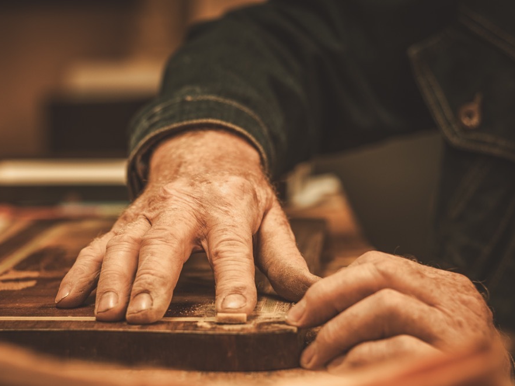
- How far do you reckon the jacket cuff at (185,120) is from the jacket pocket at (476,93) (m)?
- Around 0.265 m, point to point.
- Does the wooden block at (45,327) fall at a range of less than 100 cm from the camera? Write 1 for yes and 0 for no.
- 1
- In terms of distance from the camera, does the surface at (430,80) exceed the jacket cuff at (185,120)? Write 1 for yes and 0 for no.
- 1
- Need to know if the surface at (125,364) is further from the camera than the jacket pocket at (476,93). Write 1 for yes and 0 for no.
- 0
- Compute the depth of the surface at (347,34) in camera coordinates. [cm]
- 72.5 cm, roughly.
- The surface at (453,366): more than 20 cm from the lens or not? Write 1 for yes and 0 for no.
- 1
